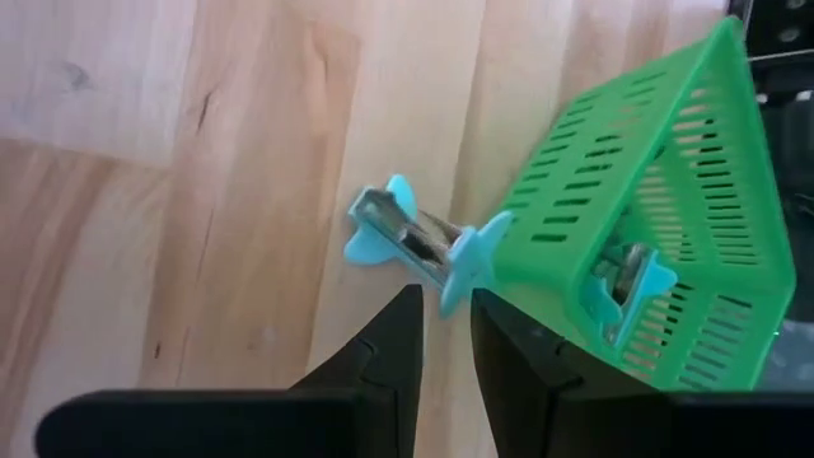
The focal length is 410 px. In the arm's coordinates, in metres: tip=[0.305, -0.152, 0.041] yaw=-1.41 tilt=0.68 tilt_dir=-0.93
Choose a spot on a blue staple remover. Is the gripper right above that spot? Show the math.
Blue staple remover: pixel (413, 246)
Where the gripper would land: (385, 287)
Offset right in the picture ~ 0.002 m
Offset up in the picture ~ 0.015 m
Picture right, in the arm's axes = (cos(yaw), sin(yaw)) = (cos(-1.41), sin(-1.41)) = (0.160, -0.987)
Picture up, in the arm's axes = (-sin(yaw), cos(yaw)) = (0.987, 0.160)
Move = offset right * picture right + offset up * picture up = 0.002 * (0.160, -0.987) + 0.015 * (0.987, 0.160) = (0.015, 0.000) m
Goal = tip + move = (0.305, -0.152) + (0.015, 0.000) = (0.320, -0.152) m
Length of the move = sqrt(0.015**2 + 0.000**2) = 0.015 m
Lined up (within 0.02 m)? 0.015 < 0.02, so yes
